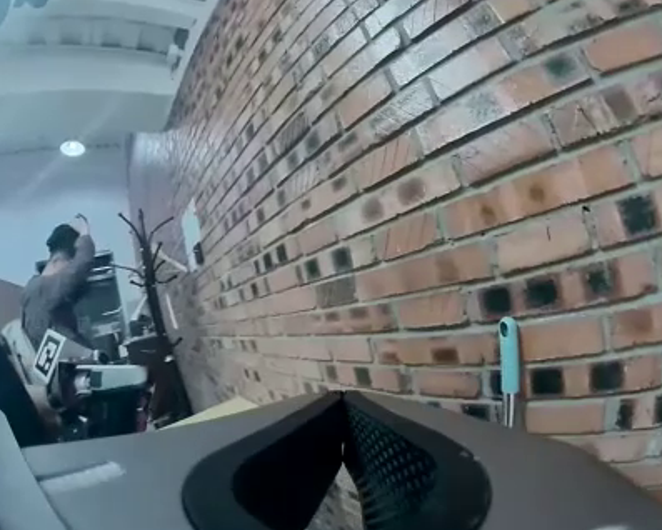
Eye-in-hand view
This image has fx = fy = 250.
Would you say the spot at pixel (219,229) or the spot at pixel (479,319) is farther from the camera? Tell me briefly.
Probably the spot at pixel (219,229).
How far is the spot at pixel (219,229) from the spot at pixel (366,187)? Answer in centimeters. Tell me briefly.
Around 68.0cm.
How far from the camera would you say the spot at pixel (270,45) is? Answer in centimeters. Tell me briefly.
The camera is 55.2cm from the spot at pixel (270,45).
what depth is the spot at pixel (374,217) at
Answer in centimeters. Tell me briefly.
It's roughly 41.3cm from the lens.
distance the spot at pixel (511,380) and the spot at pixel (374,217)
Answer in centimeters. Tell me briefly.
approx 31.8cm
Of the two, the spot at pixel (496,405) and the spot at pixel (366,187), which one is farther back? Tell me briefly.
The spot at pixel (366,187), I'd say.
